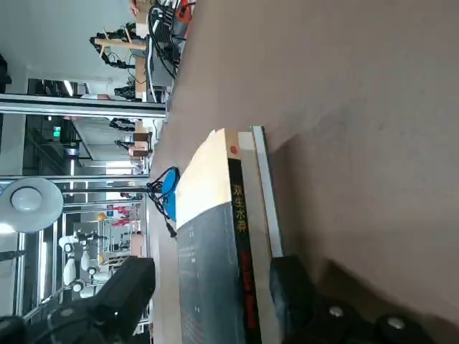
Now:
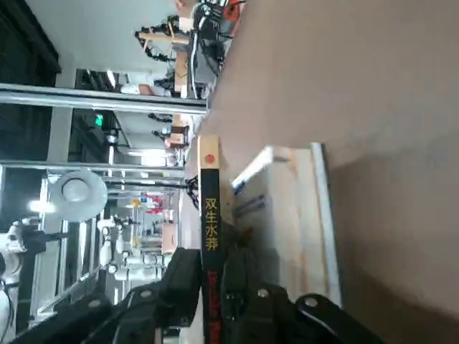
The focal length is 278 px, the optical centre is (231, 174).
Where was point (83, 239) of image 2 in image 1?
[43, 259]
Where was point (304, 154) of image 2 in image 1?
[247, 136]
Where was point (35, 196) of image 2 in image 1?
out of view
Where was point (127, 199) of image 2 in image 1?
[91, 213]
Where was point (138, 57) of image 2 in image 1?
[96, 65]
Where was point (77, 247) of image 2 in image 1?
[37, 268]
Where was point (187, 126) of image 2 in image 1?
[150, 132]
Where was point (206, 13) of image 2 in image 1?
[160, 16]
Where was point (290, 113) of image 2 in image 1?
[237, 103]
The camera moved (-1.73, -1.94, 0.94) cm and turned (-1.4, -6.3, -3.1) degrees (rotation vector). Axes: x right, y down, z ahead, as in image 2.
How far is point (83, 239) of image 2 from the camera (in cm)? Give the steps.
In image 1: (43, 259)
Lens distortion: small
Corrected for the turn = (43, 259) rotated by (1.4, 6.3, 3.1) degrees = (82, 238)
Disparity in x = 82 − 83 = -1 px, too small to triangulate
Depth ≈ 471.7 cm
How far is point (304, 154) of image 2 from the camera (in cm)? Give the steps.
In image 1: (247, 136)
Lens distortion: small
Corrected for the turn = (247, 136) rotated by (1.4, 6.3, 3.1) degrees = (280, 130)
Disparity in x = 280 − 304 = -24 px
Pixels from centre = 280 − 231 = 49 px
Depth = (focal length × move right − pixels from centre × move ahead) ÷ disparity = (278 × (-1.73) − 49 × 0.94) ÷ (-24) = (-480.94 − 46.06) ÷ (-24) = -527 ÷ (-24) = 22.0 cm
